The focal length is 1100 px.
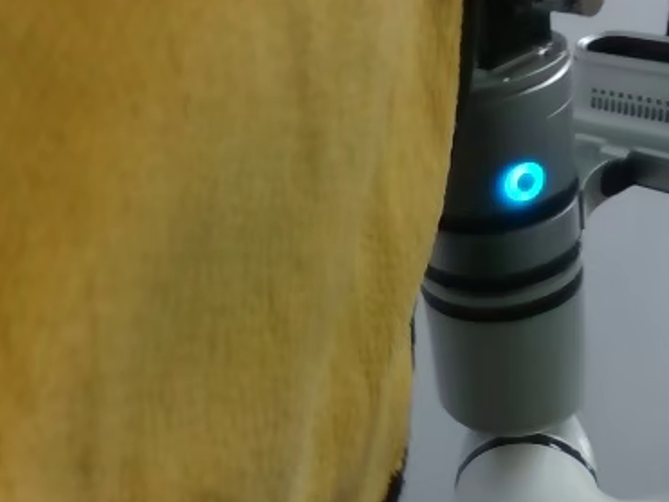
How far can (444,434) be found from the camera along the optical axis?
2.811ft

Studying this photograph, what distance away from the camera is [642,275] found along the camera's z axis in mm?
1128

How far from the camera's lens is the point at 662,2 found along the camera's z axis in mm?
984

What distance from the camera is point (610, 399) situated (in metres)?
1.09

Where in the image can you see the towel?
[51,358]

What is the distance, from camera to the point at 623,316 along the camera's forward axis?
111.6 cm

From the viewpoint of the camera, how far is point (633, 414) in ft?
3.59
